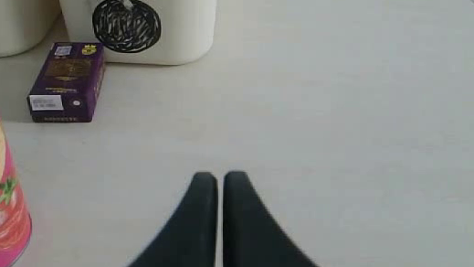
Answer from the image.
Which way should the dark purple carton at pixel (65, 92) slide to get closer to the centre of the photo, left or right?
Right.
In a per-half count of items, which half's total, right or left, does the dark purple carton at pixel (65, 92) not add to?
Right.
